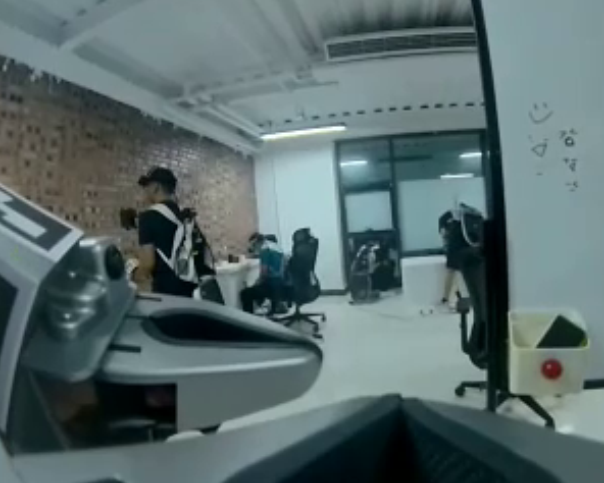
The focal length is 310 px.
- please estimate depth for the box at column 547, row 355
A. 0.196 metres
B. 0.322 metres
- B.
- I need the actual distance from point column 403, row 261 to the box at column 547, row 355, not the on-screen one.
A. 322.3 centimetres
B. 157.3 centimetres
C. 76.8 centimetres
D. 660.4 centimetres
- A.
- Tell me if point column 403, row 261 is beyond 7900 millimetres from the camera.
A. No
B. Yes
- A.
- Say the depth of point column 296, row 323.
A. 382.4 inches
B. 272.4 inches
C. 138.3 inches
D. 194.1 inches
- C.
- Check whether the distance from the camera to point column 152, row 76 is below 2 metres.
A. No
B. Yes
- A.
